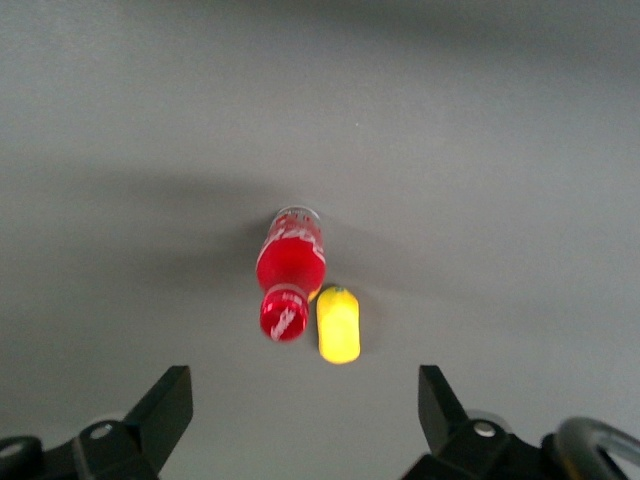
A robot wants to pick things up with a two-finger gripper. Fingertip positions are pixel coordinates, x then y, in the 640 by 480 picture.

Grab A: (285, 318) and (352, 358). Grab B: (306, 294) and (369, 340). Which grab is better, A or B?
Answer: B

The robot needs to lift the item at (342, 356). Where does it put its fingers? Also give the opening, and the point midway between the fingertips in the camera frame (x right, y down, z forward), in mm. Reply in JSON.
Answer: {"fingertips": [[307, 320], [366, 318]], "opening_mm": 62, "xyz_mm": [13, 82, 399]}

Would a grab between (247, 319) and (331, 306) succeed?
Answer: Yes

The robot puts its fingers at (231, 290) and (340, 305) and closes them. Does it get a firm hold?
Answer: Yes

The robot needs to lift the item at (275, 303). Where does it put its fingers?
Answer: [[247, 292], [325, 301]]

